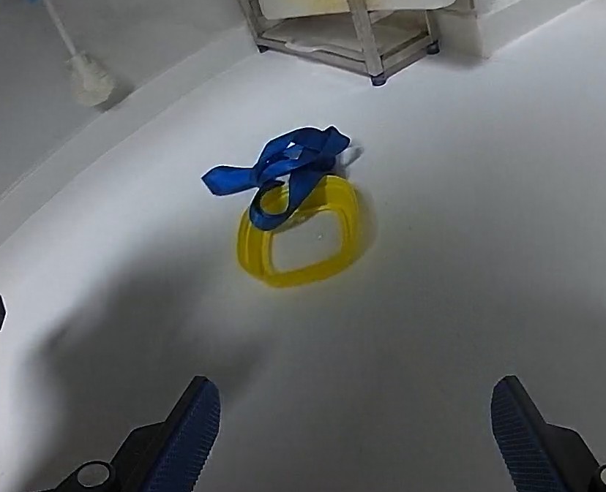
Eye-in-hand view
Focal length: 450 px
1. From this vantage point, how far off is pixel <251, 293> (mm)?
254 millimetres.
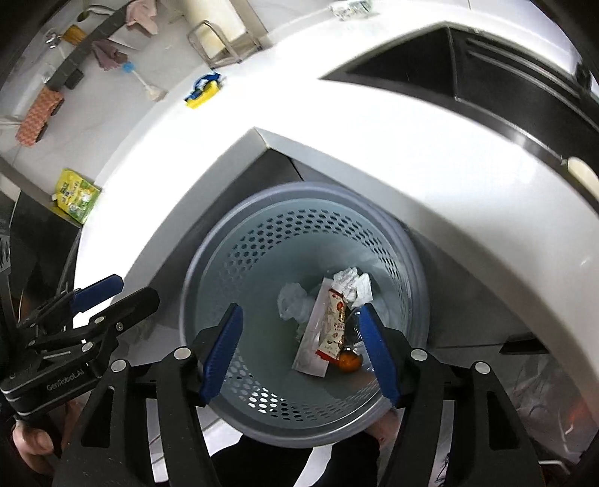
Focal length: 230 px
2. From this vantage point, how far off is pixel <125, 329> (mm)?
104 millimetres.
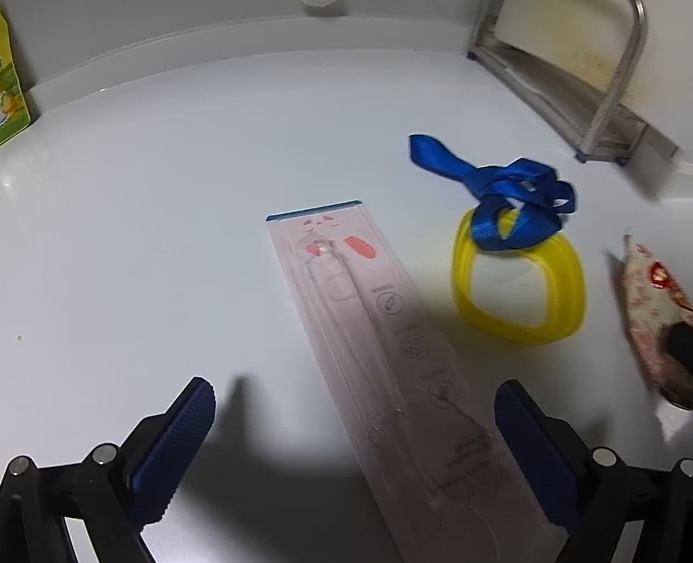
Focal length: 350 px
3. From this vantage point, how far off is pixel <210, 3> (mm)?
252 millimetres.
